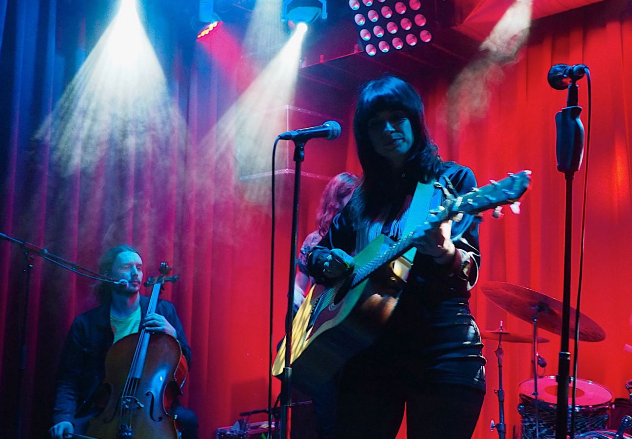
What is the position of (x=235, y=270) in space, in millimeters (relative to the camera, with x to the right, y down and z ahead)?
(-728, 464, 5516)

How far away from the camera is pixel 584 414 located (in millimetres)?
3492

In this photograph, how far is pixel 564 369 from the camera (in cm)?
161

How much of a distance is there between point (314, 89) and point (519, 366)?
10.3 feet

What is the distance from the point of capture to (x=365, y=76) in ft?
18.7

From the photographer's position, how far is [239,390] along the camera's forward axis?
537 centimetres

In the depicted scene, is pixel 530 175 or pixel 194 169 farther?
pixel 194 169

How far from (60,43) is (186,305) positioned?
221cm

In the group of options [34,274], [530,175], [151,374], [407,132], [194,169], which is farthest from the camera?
[194,169]

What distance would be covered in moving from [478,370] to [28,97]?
3.74 m

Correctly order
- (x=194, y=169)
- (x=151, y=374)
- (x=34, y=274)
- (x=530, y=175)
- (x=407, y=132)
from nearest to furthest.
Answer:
(x=530, y=175)
(x=407, y=132)
(x=151, y=374)
(x=34, y=274)
(x=194, y=169)

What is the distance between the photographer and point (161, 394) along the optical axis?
11.1 feet

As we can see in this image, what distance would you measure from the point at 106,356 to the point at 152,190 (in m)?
1.67

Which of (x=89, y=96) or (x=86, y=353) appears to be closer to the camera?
(x=86, y=353)

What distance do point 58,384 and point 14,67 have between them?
2.13m

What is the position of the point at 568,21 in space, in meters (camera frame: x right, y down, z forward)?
(1.95, -1.53, 4.72)

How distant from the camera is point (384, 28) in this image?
4809 millimetres

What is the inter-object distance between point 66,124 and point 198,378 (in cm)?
225

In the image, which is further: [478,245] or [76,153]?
[76,153]

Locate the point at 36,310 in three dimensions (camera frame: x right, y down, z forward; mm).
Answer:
(-1888, 618, 4137)

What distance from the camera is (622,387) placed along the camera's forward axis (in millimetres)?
4113

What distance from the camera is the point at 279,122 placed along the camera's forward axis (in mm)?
5715

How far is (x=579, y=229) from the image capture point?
14.3 ft
